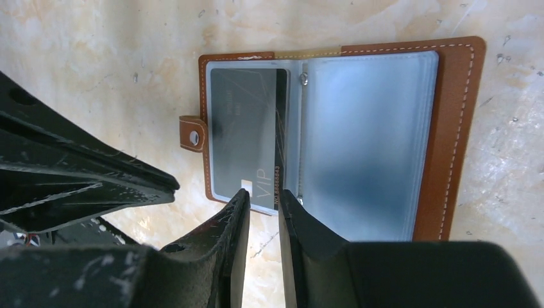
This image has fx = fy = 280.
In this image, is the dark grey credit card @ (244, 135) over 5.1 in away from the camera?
yep
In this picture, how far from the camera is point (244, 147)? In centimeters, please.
around 17.6 cm
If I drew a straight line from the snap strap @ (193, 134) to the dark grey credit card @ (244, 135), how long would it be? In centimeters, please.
around 3.6 cm
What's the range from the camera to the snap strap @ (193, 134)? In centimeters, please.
around 18.4 cm
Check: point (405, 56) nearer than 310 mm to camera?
yep
